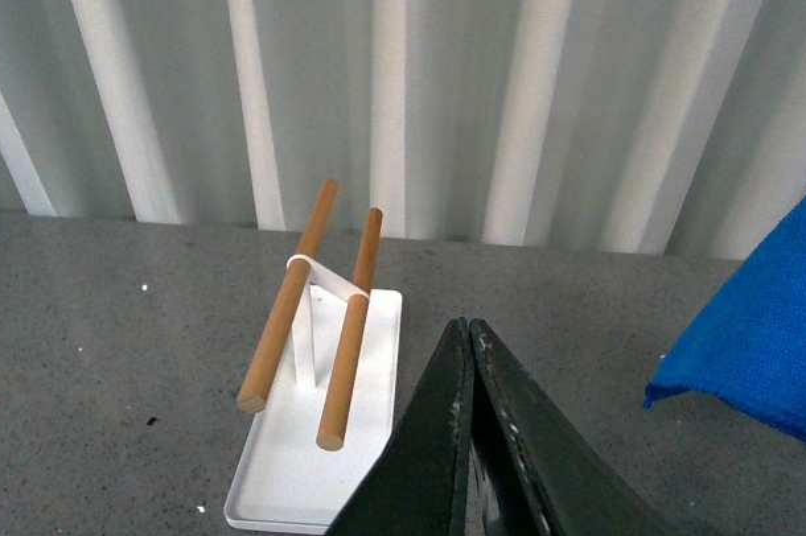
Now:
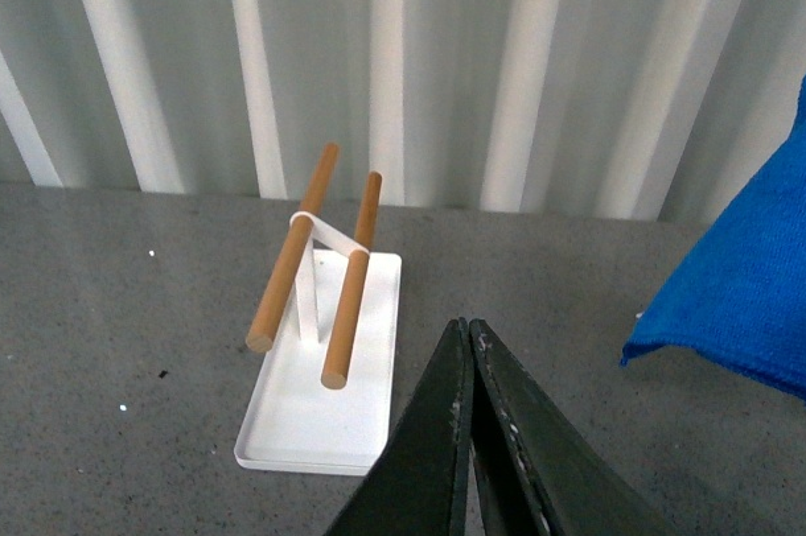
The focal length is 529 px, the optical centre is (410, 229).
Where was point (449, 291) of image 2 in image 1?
hidden
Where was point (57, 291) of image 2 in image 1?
[45, 328]
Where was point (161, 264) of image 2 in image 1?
[154, 300]
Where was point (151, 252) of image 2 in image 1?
[144, 287]
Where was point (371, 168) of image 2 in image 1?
[372, 202]
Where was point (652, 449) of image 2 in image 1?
[666, 507]
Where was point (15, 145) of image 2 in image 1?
[8, 174]
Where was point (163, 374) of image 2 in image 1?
[151, 421]
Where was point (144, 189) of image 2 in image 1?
[139, 219]
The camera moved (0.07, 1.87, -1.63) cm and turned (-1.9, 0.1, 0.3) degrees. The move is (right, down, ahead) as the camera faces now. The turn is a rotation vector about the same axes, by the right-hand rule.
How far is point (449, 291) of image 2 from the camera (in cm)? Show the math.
Same point in image 1: hidden, so can't triangulate
Depth by eye ≈ 54.2 cm
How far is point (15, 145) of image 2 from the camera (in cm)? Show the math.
Same point in image 1: (8, 174)
Lens distortion: small
With the camera's turn undone = (8, 174) rotated by (1.9, -0.1, -0.3) degrees = (5, 158)
Shift in y = 158 − 145 = 13 px
Pixels from centre = 158 − 229 = -71 px
Depth = (focal length × move down − pixels from centre × move ahead) ÷ shift = (529 × 1.87 − (-71) × (-1.63)) ÷ 13 = (989.23 − 115.73) ÷ 13 = 873.5 ÷ 13 = 67.2 cm
